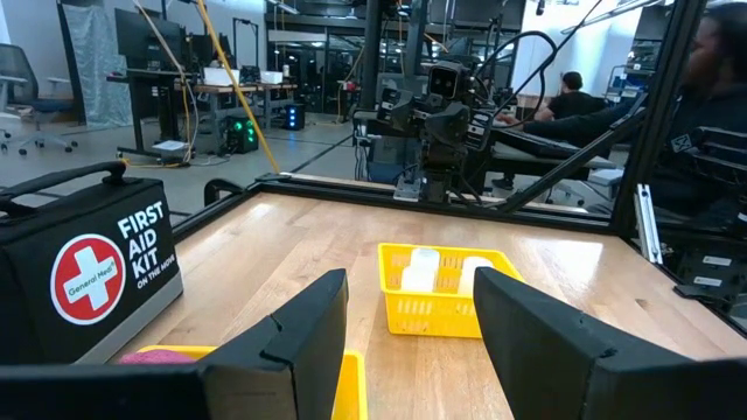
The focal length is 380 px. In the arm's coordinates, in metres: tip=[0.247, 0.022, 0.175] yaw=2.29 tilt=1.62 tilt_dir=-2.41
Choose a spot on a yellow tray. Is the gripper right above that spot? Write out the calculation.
Yellow tray: pixel (424, 314)
Going straight down, the gripper lands: below the picture
Gap right in the picture ≈ 0.048 m
Gap up in the picture ≈ 0.226 m
Picture right, in the arm's axes = (cos(yaw), sin(yaw)) = (cos(2.29), sin(2.29)) = (-0.659, 0.752)
Picture up, in the arm's axes = (-sin(yaw), cos(yaw)) = (-0.752, -0.659)
Move = gap right × picture right + gap up × picture up = 0.048 × (-0.659, 0.752) + 0.226 × (-0.752, -0.659) = (-0.202, -0.113) m
Goal = tip + move = (0.247, 0.022) + (-0.202, -0.113) = (0.045, -0.091) m
Distance to move = √((-0.202)² + (-0.113)²) = 0.231 m
Lined up (within 0.02 m)? 0.231 ≥ 0.02, so no
